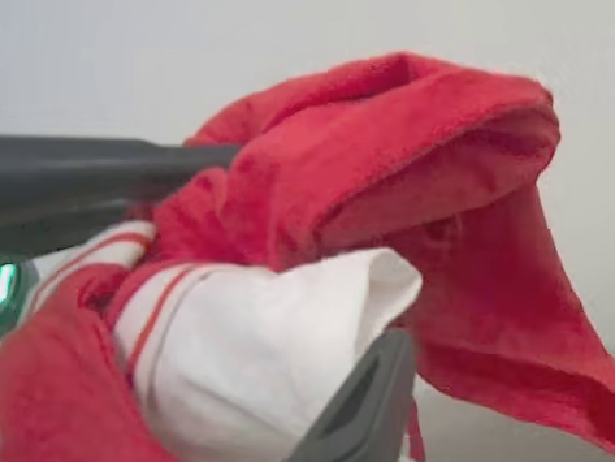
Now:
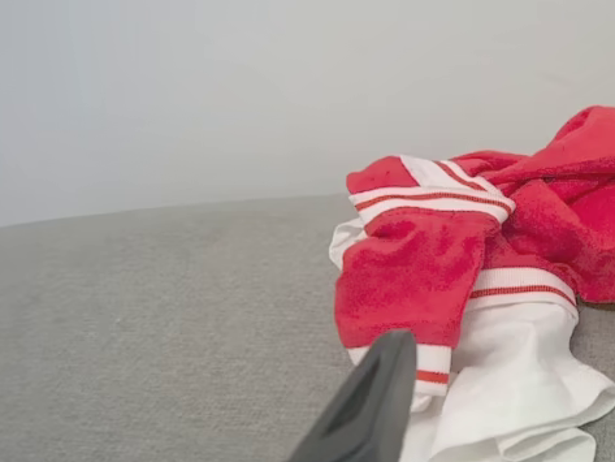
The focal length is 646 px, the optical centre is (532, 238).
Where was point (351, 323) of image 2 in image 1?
out of view
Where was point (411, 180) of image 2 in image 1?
hidden
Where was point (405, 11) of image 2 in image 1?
hidden
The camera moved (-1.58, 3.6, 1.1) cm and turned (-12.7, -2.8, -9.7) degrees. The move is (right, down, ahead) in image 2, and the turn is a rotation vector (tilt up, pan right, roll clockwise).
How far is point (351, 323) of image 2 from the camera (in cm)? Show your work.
Same point in image 1: out of view, so can't triangulate
Depth ≈ 25.5 cm
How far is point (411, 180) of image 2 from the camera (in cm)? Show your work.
Same point in image 1: hidden, so can't triangulate
Depth ≈ 30.1 cm
